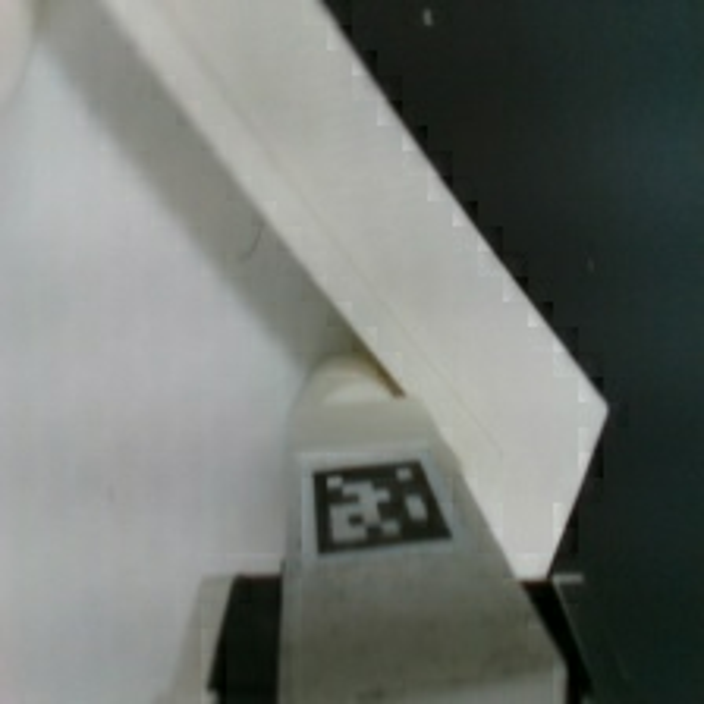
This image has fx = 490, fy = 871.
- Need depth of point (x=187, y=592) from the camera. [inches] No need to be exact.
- approx. 6 inches
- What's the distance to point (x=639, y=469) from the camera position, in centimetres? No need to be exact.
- approx. 16 centimetres
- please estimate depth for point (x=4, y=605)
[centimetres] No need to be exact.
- approx. 13 centimetres
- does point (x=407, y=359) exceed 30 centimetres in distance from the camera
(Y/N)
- N
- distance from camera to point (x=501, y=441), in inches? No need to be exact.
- approx. 5 inches
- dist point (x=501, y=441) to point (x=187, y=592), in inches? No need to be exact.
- approx. 4 inches
